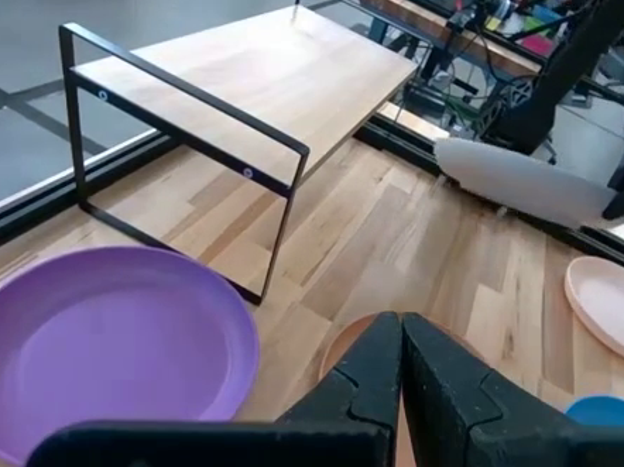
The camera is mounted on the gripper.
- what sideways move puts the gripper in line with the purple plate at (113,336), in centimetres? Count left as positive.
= 20.8
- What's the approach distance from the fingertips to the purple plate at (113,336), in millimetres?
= 218
